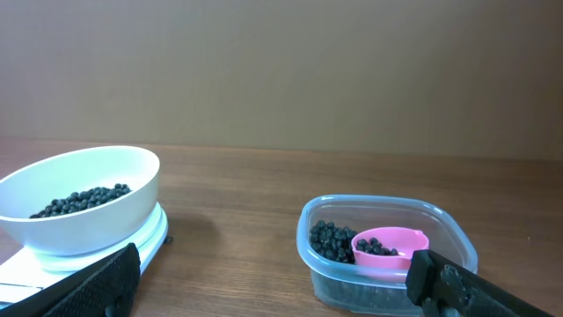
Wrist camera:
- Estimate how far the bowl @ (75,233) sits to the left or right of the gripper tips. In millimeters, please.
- left: 193 millimeters
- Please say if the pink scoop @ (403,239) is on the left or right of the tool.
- right
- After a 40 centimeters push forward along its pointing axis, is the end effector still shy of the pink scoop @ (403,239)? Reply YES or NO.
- NO
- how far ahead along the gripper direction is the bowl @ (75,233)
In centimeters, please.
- 14.0 centimeters
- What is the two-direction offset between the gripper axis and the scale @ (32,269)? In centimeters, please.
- left: 26.2 centimeters, down: 16.1 centimeters
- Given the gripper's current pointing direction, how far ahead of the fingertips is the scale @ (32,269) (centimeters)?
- 14.9 centimeters
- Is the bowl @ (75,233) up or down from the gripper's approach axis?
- down
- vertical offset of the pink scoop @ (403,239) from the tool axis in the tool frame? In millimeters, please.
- down: 140 millimeters
